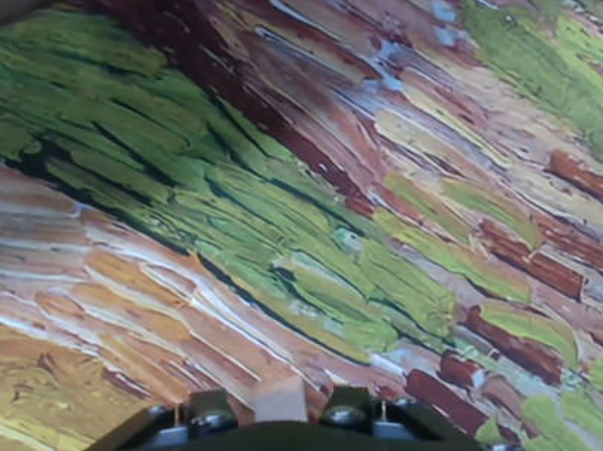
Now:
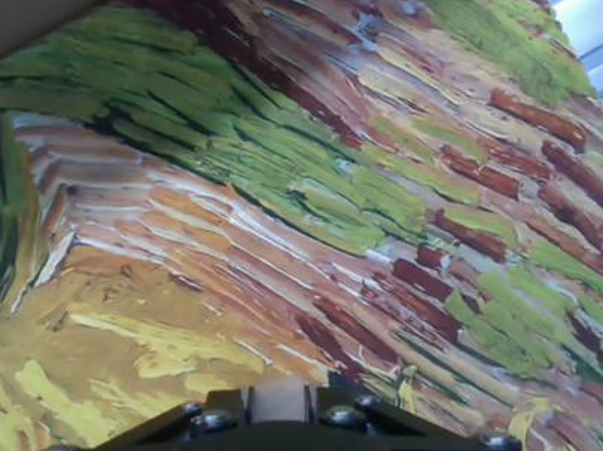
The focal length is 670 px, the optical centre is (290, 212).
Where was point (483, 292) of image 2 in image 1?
[527, 424]
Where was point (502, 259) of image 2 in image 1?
[556, 381]
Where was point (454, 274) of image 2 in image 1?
[490, 397]
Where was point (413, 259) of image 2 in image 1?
[434, 372]
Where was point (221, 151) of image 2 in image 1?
[185, 208]
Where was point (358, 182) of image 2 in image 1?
[365, 262]
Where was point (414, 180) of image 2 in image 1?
[441, 265]
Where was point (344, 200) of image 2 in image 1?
[346, 285]
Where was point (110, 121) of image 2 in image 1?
[43, 159]
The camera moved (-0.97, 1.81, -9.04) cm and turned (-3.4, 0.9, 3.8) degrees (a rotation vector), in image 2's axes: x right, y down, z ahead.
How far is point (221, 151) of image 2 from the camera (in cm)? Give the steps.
Same point in image 1: (185, 208)
Lens distortion: small
Without the rotation = (185, 208) rotated by (3.4, -0.9, -3.8) degrees = (173, 176)
Shift in x = 173 - 221 = -48 px
Pixels from centre = 173 - 290 = -117 px
Depth = (focal length · move right - pixels from centre · move ahead) / shift = (670 · (-0.97) - (-117) · (-9.04)) / (-48) = (-649.9 - 1057.68) / (-48) = -1707.58 / (-48) = 35.6 cm
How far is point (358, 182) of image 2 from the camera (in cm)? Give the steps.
Same point in image 1: (365, 262)
Lens distortion: small
Without the rotation = (365, 262) rotated by (3.4, -0.9, -3.8) degrees = (356, 217)
Shift in y = 217 - 182 = 35 px
Pixels from centre = 217 - 212 = 5 px
Depth = (focal length · move down - pixels from centre · move ahead) / shift = (670 · 1.81 - 5 · (-9.04)) / 35 = (1212.7 - (-45.2)) / 35 = 1257.9 / 35 = 35.9 cm
